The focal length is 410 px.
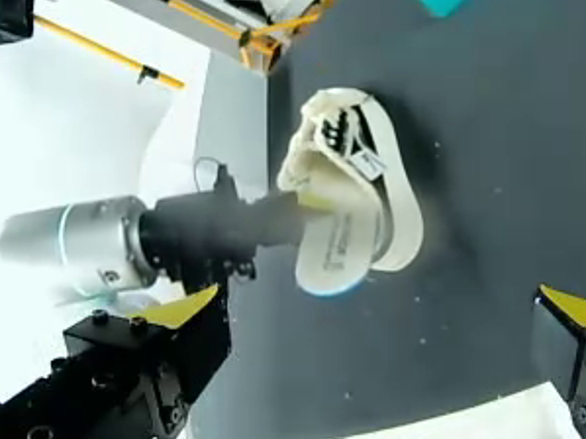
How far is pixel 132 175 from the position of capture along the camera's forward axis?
1897 millimetres

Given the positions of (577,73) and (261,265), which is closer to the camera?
(577,73)

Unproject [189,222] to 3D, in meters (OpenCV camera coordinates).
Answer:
(-0.098, 0.005, 0.384)

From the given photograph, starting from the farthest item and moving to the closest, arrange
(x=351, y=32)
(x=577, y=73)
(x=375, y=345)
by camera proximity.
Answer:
(x=351, y=32) → (x=375, y=345) → (x=577, y=73)

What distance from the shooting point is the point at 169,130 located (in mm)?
913

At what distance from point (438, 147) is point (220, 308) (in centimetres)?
34.2

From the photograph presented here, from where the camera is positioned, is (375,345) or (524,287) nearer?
(524,287)

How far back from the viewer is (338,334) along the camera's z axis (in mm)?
470

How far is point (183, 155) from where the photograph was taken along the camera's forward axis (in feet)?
2.23

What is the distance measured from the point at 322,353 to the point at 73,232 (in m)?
0.31

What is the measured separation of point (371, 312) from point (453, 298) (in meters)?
0.11

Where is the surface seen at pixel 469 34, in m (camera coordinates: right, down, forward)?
(0.191, -0.204, 0.396)

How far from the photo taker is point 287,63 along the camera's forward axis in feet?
2.54

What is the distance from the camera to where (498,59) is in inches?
13.94

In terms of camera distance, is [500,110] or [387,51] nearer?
[500,110]

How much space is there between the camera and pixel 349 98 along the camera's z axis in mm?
462

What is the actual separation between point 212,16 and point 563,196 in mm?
2567

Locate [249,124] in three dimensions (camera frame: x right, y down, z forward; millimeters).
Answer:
(-82, -171, 745)

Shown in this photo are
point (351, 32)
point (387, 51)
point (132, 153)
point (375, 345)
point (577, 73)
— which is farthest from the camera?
point (132, 153)

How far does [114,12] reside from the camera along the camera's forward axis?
206.7 centimetres

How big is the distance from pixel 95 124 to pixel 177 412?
6.751ft

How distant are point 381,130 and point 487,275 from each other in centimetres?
20.8

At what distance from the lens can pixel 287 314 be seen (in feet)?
1.86
